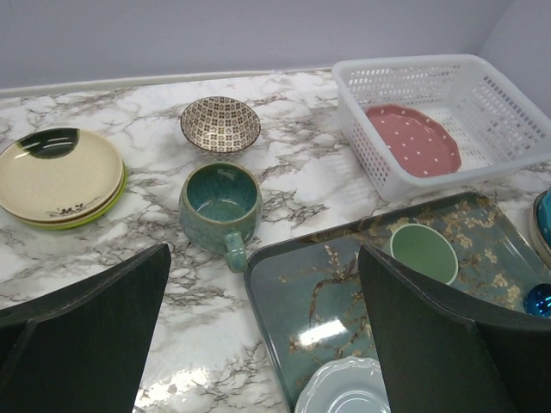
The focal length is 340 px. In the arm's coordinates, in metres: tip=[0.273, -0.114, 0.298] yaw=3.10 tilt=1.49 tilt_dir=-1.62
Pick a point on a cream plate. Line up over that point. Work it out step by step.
Cream plate: at (62, 172)
Spot straight below the gripper: (231, 370)
Offset right in the picture ≈ -0.248 m
Offset up in the picture ≈ 0.232 m
Picture right, in the arm's axes = (cos(yaw), sin(yaw)) = (cos(3.10), sin(3.10)) = (-0.999, 0.042)
Picture up, in the arm's axes = (-sin(yaw), cos(yaw)) = (-0.042, -0.999)
Move = offset right × picture right + offset up × picture up = -0.248 × (-0.999, 0.042) + 0.232 × (-0.042, -0.999) = (0.238, -0.242) m
New position = tip + move = (0.273, -0.114) + (0.238, -0.242) = (0.511, -0.356) m
Length of the move = √(0.238² + (-0.242)²) = 0.339 m
Already lined up (within 0.02 m)? 0.339 ≥ 0.02, so no
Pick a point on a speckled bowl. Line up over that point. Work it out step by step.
Speckled bowl: at (219, 125)
Spot straight below the gripper: (231, 370)
Offset right in the picture ≈ -0.051 m
Offset up in the picture ≈ 0.360 m
Picture right, in the arm's axes = (cos(yaw), sin(yaw)) = (cos(3.10), sin(3.10)) = (-0.999, 0.042)
Picture up, in the arm's axes = (-sin(yaw), cos(yaw)) = (-0.042, -0.999)
Move = offset right × picture right + offset up × picture up = -0.051 × (-0.999, 0.042) + 0.360 × (-0.042, -0.999) = (0.036, -0.362) m
New position = tip + move = (0.273, -0.114) + (0.036, -0.362) = (0.309, -0.476) m
Length of the move = √(0.036² + (-0.362)²) = 0.364 m
Already lined up (within 0.02 m)? 0.364 ≥ 0.02, so no
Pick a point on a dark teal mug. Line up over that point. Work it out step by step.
Dark teal mug: at (220, 198)
Spot straight below the gripper: (231, 370)
Offset right in the picture ≈ -0.033 m
Offset up in the picture ≈ 0.217 m
Picture right, in the arm's axes = (cos(yaw), sin(yaw)) = (cos(3.10), sin(3.10)) = (-0.999, 0.042)
Picture up, in the arm's axes = (-sin(yaw), cos(yaw)) = (-0.042, -0.999)
Move = offset right × picture right + offset up × picture up = -0.033 × (-0.999, 0.042) + 0.217 × (-0.042, -0.999) = (0.024, -0.218) m
New position = tip + move = (0.273, -0.114) + (0.024, -0.218) = (0.297, -0.332) m
Length of the move = √(0.024² + (-0.218)²) = 0.219 m
Already lined up (within 0.02 m)? 0.219 ≥ 0.02, so no
